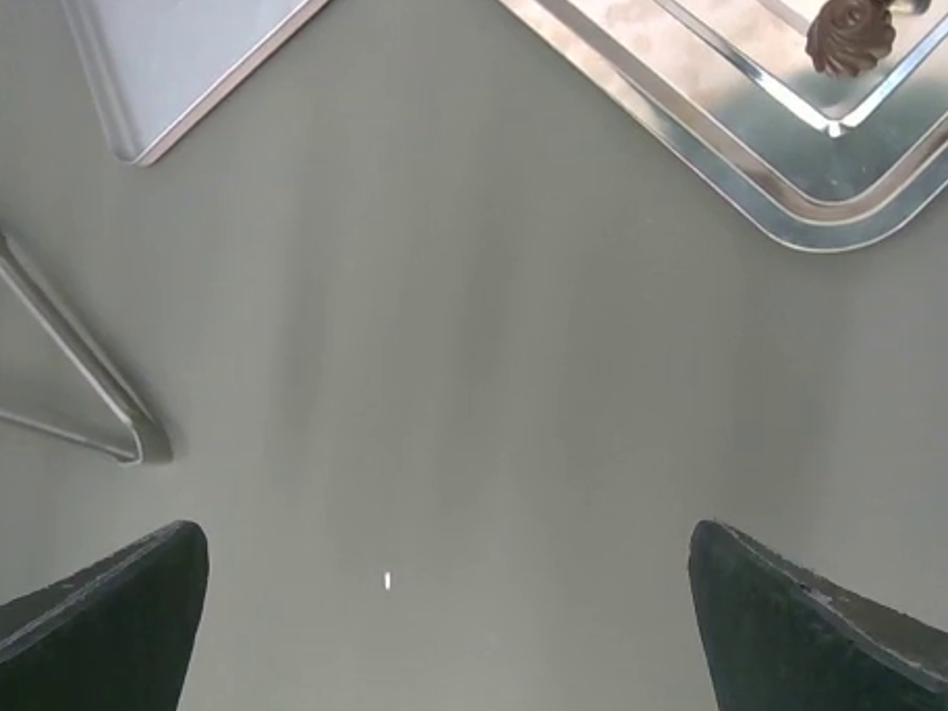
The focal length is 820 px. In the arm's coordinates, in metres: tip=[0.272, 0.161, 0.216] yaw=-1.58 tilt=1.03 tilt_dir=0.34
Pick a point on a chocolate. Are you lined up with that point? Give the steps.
Chocolate: pixel (851, 36)
Where the gripper would land if lowered vertically: (701, 507)
Gap right in the picture ≈ 0.060 m
Gap up in the picture ≈ 0.169 m
Picture right, in the arm's axes = (cos(yaw), sin(yaw)) = (cos(-1.58), sin(-1.58)) = (-0.009, -1.000)
Picture up, in the arm's axes = (-sin(yaw), cos(yaw)) = (1.000, -0.009)
Move = gap right · picture right + gap up · picture up = 0.060 · (-0.009, -1.000) + 0.169 · (1.000, -0.009) = (0.168, -0.062) m
Target = tip + move = (0.272, 0.161) + (0.168, -0.062) = (0.440, 0.099) m
Distance to move = √(0.168² + (-0.062)²) = 0.179 m
Lined up (within 0.02 m)? 0.179 ≥ 0.02, so no
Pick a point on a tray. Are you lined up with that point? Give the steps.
Tray: pixel (685, 15)
Where the gripper would land if lowered vertically: (701, 507)
Gap right in the picture ≈ -0.001 m
Gap up in the picture ≈ 0.202 m
Picture right, in the arm's axes = (cos(yaw), sin(yaw)) = (cos(-1.58), sin(-1.58)) = (-0.009, -1.000)
Picture up, in the arm's axes = (-sin(yaw), cos(yaw)) = (1.000, -0.009)
Move = gap right · picture right + gap up · picture up = -0.001 · (-0.009, -1.000) + 0.202 · (1.000, -0.009) = (0.202, -0.001) m
Target = tip + move = (0.272, 0.161) + (0.202, -0.001) = (0.474, 0.160) m
Distance to move = √(0.202² + (-0.001)²) = 0.202 m
Lined up (within 0.02 m)? 0.202 ≥ 0.02, so no
